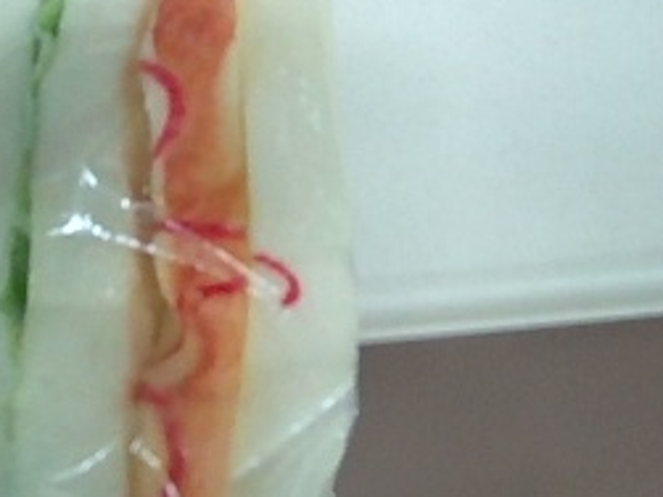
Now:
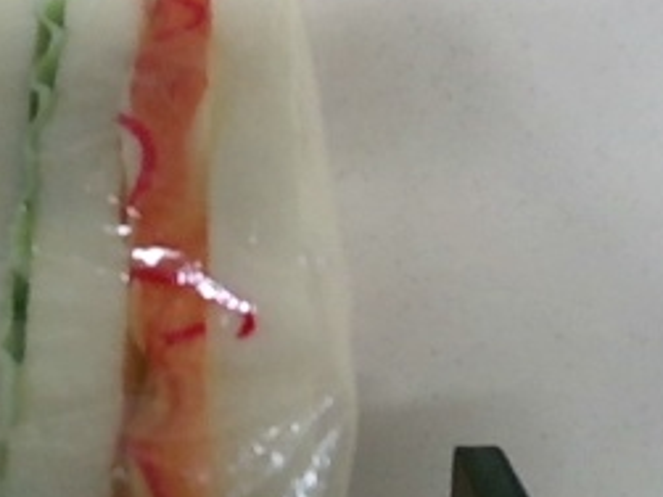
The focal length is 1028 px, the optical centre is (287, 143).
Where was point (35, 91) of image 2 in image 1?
moved
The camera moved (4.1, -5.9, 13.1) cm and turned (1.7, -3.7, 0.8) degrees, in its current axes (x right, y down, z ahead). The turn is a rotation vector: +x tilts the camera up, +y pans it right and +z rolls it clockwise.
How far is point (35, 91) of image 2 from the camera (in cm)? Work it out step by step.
Match in image 1: it moved, so can't triangulate
Depth by eye ≈ 15.3 cm
